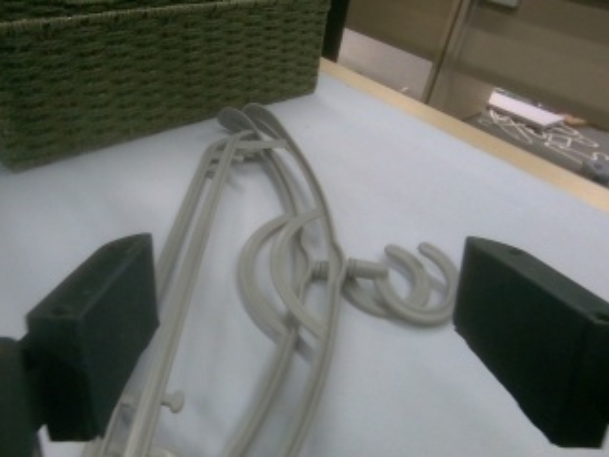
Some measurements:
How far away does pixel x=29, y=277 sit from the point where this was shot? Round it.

26 cm

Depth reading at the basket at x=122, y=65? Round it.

36 cm

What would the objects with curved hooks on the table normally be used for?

Hanging up clothes

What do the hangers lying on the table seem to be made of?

Plastic

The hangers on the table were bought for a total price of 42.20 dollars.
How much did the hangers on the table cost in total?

The hangers cost 42.20 dollars in total.

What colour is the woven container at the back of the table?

The woven container is dark green.

